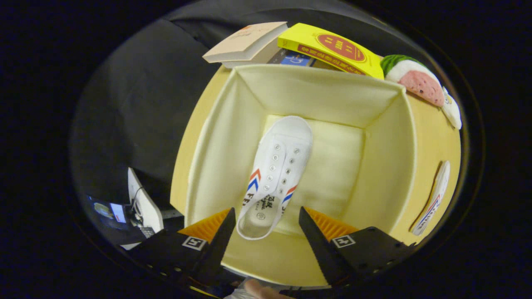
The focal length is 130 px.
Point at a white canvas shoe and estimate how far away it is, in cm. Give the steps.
Position in the image: (278, 166)
Opposite edges: (252, 171), (296, 186)
Apparent span = √((296 − 252)² + (186 − 171)²) = 46 px
Actual span ≈ 7.9 cm
Depth = focal length × actual span / apparent span = 130 × 7.9 / 46 = 22.3 cm
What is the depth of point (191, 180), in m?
0.12
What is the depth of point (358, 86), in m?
0.10
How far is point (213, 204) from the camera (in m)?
0.16
